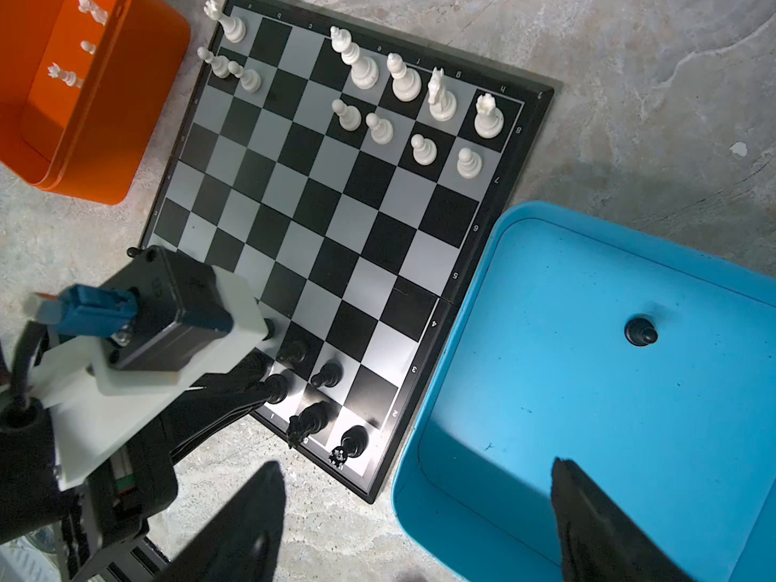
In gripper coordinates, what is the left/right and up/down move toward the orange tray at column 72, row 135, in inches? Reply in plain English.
In gripper coordinates, pointing the fingers straight at the orange tray at column 72, row 135 calls for a shift of 10.9in to the left and 2.0in up.
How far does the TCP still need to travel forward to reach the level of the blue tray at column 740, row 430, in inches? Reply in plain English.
Along where the gripper points, the separation between its tips and the blue tray at column 740, row 430 is 3.1in.
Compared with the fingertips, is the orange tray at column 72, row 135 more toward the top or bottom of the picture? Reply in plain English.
The orange tray at column 72, row 135 is nearer the top of the picture than the fingertips.
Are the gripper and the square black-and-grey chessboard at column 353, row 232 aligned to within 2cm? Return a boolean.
false
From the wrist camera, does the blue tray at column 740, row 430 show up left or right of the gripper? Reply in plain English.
In the photo, the blue tray at column 740, row 430 is found to the right of the gripper.
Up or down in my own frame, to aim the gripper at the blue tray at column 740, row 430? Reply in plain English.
For pointing at the blue tray at column 740, row 430, the required vertical shift in the end effector's frame is down.
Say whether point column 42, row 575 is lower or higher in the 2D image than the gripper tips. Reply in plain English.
Point column 42, row 575 is lower in the 2D image.
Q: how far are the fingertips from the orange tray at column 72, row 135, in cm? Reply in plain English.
The orange tray at column 72, row 135 is located 37.6cm from the end effector's fingertips.
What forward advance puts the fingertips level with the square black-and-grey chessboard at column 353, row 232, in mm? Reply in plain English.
The fingertips would draw even with the square black-and-grey chessboard at column 353, row 232 after a forward move of 181mm.
